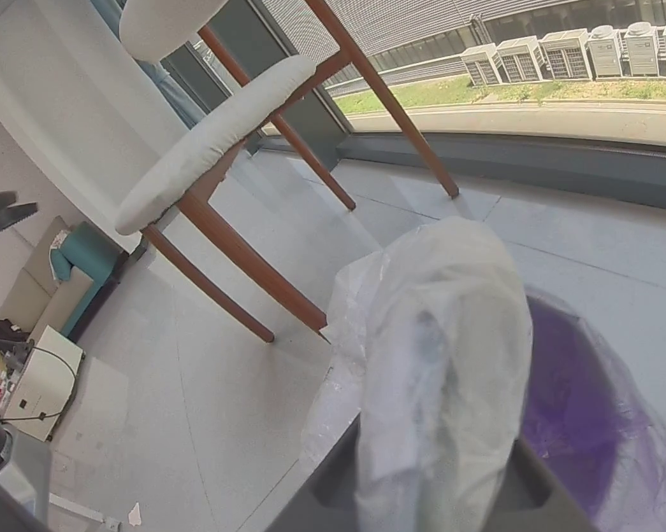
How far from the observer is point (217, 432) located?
764 millimetres

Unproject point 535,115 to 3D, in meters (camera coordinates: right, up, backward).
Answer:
(0.386, 0.295, -0.522)

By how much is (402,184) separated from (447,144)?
0.169m

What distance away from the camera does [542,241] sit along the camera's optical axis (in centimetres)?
47.4

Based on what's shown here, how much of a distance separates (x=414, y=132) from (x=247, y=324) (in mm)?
558

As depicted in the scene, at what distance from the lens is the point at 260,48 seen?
98.5 cm

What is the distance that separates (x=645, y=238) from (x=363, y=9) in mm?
766

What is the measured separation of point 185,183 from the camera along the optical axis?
33.1cm

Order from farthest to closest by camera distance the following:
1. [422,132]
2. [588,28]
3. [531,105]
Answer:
[422,132] > [531,105] > [588,28]

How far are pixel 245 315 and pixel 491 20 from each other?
0.785 meters

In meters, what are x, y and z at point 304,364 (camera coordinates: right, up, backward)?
(-0.064, -0.204, -0.701)

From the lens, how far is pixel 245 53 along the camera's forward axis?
0.976 meters

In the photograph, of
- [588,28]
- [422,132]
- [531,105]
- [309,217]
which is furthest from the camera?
[309,217]

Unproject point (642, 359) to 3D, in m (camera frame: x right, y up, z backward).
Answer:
(0.357, -0.132, -0.281)

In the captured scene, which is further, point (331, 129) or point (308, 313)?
point (331, 129)

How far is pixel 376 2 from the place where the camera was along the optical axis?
59.4cm

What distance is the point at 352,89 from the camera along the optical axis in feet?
3.307

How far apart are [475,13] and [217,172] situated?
50.2 centimetres

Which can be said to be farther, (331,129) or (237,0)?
(331,129)

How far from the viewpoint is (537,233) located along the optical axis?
48.8 centimetres

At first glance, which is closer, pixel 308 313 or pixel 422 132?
pixel 308 313

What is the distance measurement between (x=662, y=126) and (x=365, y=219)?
2.322 ft

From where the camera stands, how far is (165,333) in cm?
134.9
